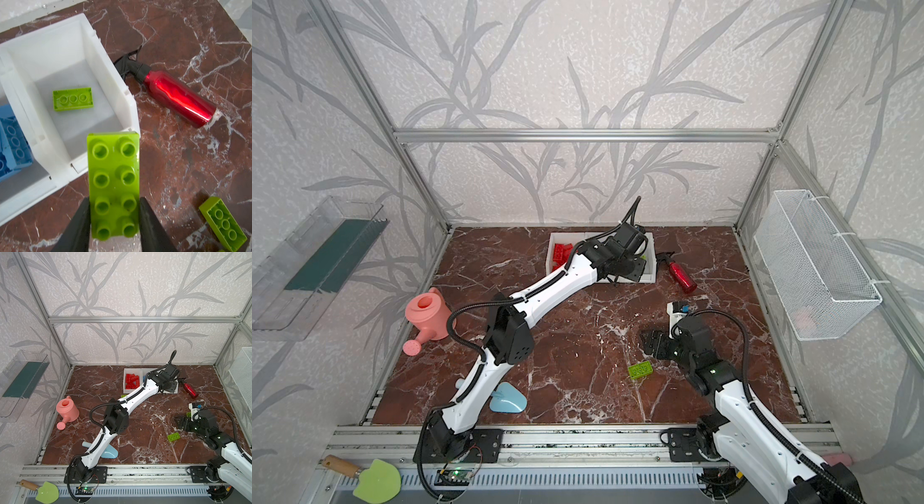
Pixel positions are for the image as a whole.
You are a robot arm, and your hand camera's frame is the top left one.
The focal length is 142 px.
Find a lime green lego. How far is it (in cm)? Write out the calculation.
Pixel: (113, 172)
Endpoints: (112, 132), (117, 236)
Size in the image = √((117 - 112)² + (236 - 132)²) = 104 px
Actual size ≈ 5.9 cm
Distance = focal length · actual size / size in the image = 142 · 5.9 / 104 = 8.1 cm
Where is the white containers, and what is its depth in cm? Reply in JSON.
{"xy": [123, 87], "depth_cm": 18.0}
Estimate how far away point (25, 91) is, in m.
0.165
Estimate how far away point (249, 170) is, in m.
0.258
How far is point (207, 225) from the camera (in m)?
0.232
